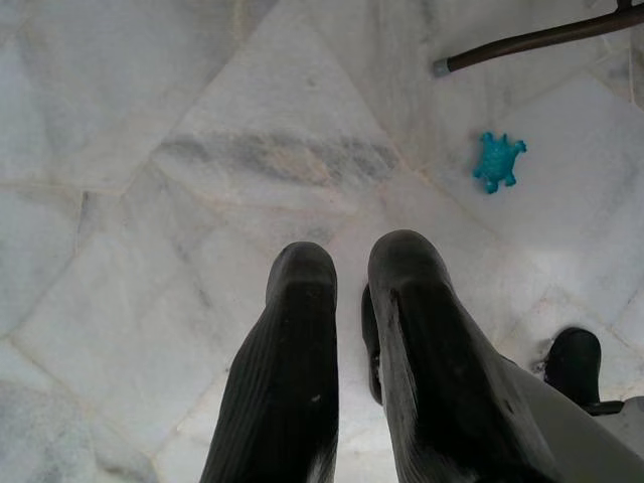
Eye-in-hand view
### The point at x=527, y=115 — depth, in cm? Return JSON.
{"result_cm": 63.4}

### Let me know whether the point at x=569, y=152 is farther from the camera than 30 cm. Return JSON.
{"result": true}

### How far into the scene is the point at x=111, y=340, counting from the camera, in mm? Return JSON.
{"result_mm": 667}

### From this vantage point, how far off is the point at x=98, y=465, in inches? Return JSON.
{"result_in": 26.1}

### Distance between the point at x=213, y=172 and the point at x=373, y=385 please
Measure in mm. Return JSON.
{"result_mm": 425}

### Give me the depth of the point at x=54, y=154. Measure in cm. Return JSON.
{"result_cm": 68.0}

